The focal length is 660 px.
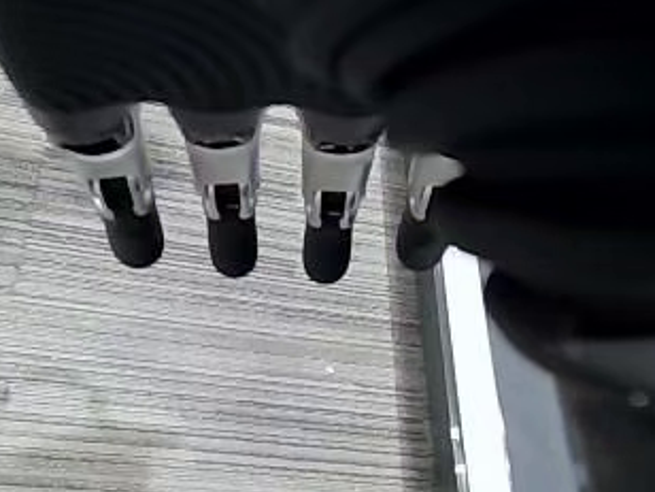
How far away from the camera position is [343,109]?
9.1 cm

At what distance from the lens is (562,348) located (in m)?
0.067

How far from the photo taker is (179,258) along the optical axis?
28.66 inches

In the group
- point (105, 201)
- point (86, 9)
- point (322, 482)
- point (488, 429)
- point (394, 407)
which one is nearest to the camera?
point (86, 9)

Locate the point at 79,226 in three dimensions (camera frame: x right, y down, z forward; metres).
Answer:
(-0.264, -0.018, 0.710)

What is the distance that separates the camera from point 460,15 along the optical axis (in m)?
0.058

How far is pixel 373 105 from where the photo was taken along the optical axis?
77 millimetres

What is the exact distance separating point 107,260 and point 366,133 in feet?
2.090

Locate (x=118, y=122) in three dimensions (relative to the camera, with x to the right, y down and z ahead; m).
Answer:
(-0.037, -0.021, 0.119)

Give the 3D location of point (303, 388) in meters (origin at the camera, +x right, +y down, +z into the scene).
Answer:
(-0.026, 0.152, 0.686)

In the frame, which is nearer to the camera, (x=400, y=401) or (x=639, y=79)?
(x=639, y=79)

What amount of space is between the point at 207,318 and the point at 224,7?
645 millimetres

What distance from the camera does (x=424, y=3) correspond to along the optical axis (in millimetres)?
59

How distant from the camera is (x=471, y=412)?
56.9cm

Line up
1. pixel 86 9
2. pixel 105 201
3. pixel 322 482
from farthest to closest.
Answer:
pixel 322 482, pixel 105 201, pixel 86 9

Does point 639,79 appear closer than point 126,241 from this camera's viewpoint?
Yes

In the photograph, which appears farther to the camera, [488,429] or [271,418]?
[271,418]

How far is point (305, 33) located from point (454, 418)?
0.547 m

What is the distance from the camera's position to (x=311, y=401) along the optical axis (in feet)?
2.237

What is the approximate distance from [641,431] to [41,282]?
678 mm

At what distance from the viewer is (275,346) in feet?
2.313

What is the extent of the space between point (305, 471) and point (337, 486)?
36mm

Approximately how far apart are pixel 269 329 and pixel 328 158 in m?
0.600
